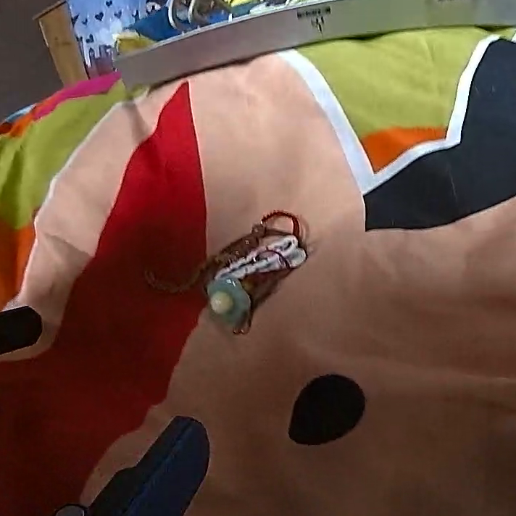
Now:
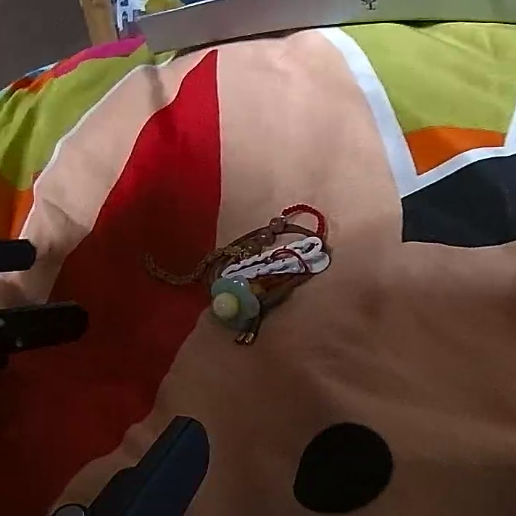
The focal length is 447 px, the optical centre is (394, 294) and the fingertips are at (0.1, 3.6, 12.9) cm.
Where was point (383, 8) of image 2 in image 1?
[331, 28]
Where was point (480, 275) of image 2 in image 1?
[435, 250]
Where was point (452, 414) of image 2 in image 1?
[419, 365]
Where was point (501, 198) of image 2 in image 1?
[447, 184]
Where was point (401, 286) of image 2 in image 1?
[369, 269]
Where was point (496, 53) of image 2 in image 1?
[433, 58]
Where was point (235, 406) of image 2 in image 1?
[237, 382]
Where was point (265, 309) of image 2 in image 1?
[255, 302]
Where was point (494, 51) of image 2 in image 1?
[432, 55]
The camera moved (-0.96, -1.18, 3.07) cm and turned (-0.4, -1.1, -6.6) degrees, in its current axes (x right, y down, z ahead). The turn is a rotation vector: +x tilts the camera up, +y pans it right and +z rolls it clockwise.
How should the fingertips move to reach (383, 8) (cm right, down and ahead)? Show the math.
Same point in image 1: (331, 28)
Lens distortion: too large to triangulate
Estimated depth ≈ 23.5 cm
Right of the camera ≈ -0.7 cm
Down from the camera ≈ -17.7 cm
From the fingertips = (right, down, depth) - fingertips = (-0.7, -17.7, 23.5) - (0.1, 3.6, 12.9) = (-0.8, -21.3, 10.6) cm
Would closing now pinch that exact spot? no
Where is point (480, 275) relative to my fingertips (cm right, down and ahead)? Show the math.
Same point in image 1: (435, 250)
Lens distortion: small
Without the rotation = (435, 250) rotated by (0.4, 1.1, 6.6) degrees = (449, 252)
Disparity in x = 449 - 480 = -31 px
Pixels from centre = 449 - 394 = 55 px
Depth = (focal length * move right - pixels from centre * move ahead) / disparity = (447 * (-0.96) - 55 * 3.07) / (-31) = (-429.12 - 168.85) / (-31) = -597.97 / (-31) = 19.3 cm
Right of the camera = (x - centre x) * depth / focal length = (480 - 394) * 19.3 / 447 = 3.7 cm
Down from the camera = (y - centre y) * depth / focal length = (275 - 294) * 19.3 / 447 = -0.8 cm
From the fingertips = (right, down, depth) - fingertips = (3.7, -0.8, 19.3) - (0.1, 3.6, 12.9) = (3.6, -4.4, 6.4) cm
Would closing now pinch that exact spot? no
